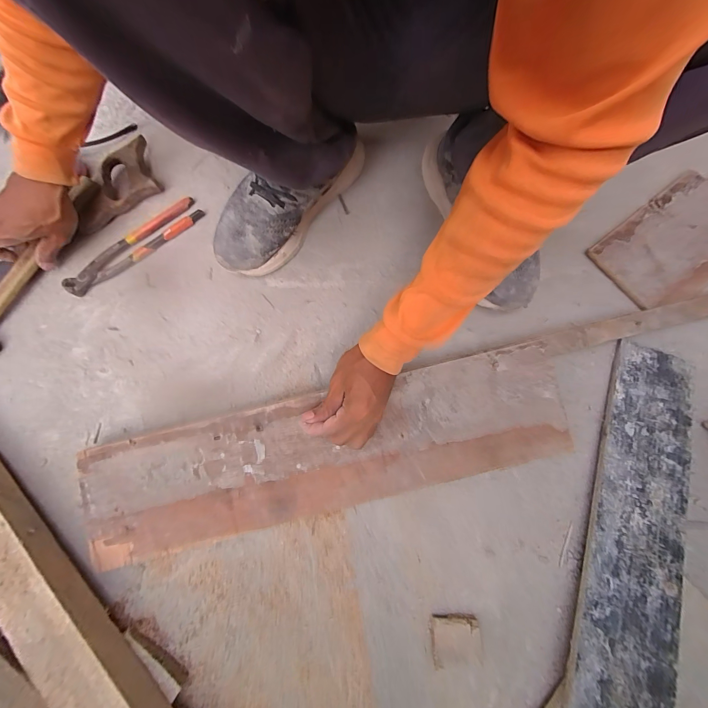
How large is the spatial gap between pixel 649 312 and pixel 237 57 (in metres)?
0.543

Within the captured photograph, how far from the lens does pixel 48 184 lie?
38.3 centimetres

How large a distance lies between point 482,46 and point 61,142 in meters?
0.458

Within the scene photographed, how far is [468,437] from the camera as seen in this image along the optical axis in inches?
15.90

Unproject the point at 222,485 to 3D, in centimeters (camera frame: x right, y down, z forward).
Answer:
(-16.0, 16.0, 39.2)

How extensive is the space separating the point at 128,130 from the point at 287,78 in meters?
0.473

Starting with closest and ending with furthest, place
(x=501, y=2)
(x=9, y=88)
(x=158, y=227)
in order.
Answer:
1. (x=501, y=2)
2. (x=9, y=88)
3. (x=158, y=227)

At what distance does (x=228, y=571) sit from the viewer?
39.0 centimetres

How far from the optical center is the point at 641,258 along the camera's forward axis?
1.573ft

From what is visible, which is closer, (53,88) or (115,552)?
(53,88)

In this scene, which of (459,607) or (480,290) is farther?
(459,607)

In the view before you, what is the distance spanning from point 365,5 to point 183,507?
54.2 centimetres

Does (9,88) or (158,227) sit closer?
(9,88)

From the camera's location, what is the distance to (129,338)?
45.8 cm

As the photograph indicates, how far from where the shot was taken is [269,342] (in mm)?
453

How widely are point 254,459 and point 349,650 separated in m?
0.243

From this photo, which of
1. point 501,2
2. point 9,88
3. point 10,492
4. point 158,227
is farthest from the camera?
point 158,227

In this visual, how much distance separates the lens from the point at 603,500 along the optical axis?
383 mm

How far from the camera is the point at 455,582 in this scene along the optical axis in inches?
14.95

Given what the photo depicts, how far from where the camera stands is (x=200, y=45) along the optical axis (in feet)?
0.631

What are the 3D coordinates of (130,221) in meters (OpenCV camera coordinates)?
(-0.341, -0.202, 0.491)

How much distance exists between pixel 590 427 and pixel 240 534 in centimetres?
47.2

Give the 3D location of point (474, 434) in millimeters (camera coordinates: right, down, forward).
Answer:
(152, 102, 404)
